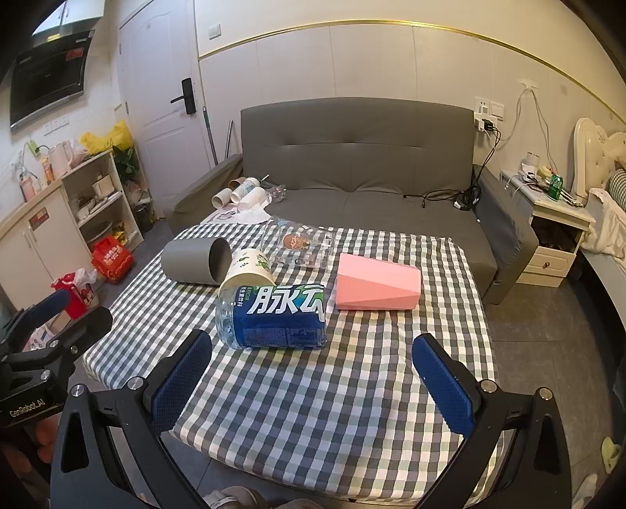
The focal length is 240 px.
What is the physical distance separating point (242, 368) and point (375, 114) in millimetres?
1082

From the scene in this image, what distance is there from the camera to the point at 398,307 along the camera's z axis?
26.8 cm

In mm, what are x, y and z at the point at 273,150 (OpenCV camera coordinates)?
(-202, -572, 1121)

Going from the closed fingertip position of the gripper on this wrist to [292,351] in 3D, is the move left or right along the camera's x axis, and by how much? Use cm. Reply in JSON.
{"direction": "left", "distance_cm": 2.5}

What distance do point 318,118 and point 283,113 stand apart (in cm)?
18.0

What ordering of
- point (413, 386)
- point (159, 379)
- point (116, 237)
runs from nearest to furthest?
point (159, 379), point (413, 386), point (116, 237)

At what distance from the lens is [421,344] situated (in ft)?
0.321

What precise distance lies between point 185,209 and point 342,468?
3.418 ft

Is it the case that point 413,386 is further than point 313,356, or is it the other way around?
point 313,356

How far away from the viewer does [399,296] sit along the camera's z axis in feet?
0.842

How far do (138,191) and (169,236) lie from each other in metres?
0.643

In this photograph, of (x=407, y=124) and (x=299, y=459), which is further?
(x=407, y=124)

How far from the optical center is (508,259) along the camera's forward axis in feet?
1.944

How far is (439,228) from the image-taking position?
2.610 ft

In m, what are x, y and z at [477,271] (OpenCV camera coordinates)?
(0.542, 0.027, 0.662)

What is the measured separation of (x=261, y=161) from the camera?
3.821 feet

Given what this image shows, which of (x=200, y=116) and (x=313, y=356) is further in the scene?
(x=200, y=116)

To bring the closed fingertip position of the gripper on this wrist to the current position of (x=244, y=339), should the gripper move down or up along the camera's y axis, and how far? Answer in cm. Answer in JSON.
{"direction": "down", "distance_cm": 3.9}

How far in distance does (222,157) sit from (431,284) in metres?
1.449

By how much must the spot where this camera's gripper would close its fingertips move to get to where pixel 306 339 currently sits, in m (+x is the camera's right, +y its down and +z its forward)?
(-0.007, 0.037, 0.095)

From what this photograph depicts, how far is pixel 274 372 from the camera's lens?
236 mm

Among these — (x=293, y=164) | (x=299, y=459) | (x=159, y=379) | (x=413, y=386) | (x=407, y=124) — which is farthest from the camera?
(x=293, y=164)

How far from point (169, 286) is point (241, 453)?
29.6cm

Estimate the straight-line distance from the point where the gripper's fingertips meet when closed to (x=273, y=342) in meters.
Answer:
0.114

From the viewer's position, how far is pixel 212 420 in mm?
189

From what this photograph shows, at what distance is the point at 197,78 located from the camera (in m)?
1.034

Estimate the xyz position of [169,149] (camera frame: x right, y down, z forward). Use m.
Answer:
(-1.064, -0.839, 1.410)
